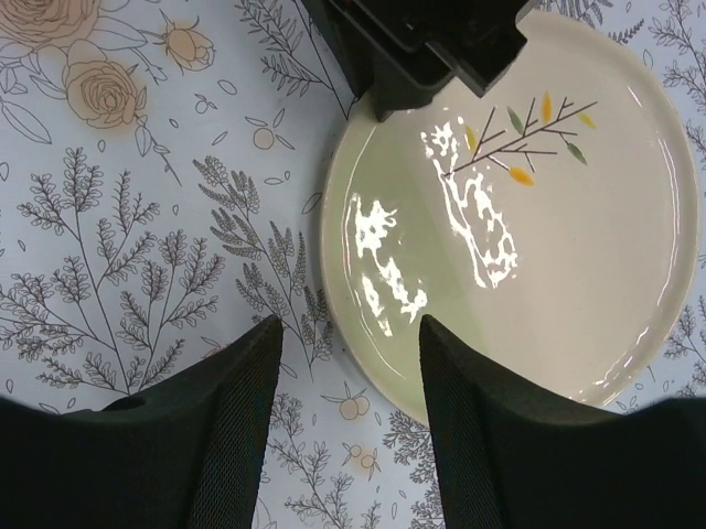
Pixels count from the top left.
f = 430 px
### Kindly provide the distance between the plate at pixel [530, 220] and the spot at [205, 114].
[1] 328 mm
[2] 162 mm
[2]

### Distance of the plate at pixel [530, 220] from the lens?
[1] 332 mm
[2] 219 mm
[2]

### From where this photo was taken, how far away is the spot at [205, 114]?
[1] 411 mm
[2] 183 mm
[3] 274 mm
[2]

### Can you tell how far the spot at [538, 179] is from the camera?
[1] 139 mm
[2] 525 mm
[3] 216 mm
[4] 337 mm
[3]

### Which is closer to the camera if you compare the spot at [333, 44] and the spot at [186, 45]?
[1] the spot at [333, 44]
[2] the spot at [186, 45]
[1]

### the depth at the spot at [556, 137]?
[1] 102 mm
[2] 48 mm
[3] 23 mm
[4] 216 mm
[4]

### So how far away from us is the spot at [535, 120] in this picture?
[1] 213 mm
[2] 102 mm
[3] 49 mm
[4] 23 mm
[1]

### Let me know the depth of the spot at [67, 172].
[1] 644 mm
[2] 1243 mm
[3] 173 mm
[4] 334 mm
[3]

